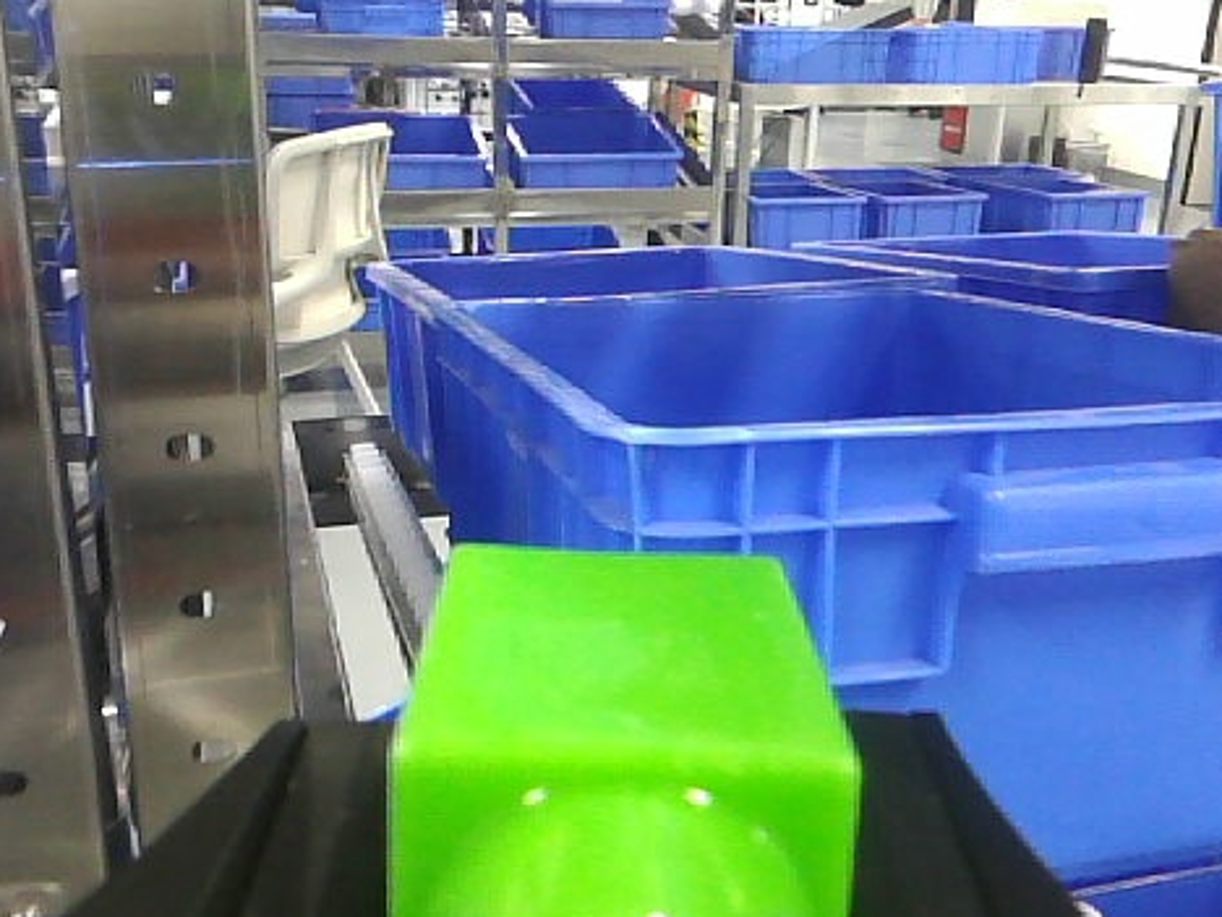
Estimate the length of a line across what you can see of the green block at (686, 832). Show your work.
Real size: about 3.2 cm
Endpoints: (389, 830), (857, 834)
Size in pixels = sqrt((857 - 389)^2 + (834 - 830)^2) = 468 px
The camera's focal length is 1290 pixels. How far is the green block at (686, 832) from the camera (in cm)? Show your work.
Depth = focal length * real size / size in pixels = 1290 * 3.2 / 468 = 8.8 cm
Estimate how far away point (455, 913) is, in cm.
8.5
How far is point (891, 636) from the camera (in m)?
0.388
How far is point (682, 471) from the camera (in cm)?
36.3
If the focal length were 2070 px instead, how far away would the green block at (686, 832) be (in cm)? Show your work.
Depth = focal length * real size / size in pixels = 2070 * 3.2 / 468 = 14.2 cm
